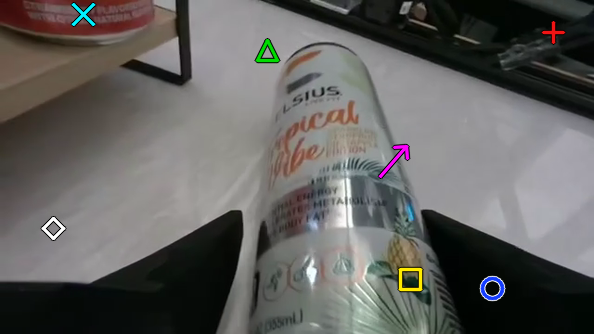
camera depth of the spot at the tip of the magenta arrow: 217 mm
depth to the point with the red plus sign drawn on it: 298 mm
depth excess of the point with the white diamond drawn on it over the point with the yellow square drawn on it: 51 mm
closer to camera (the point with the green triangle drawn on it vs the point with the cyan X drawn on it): the point with the cyan X drawn on it
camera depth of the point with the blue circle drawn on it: 69 mm
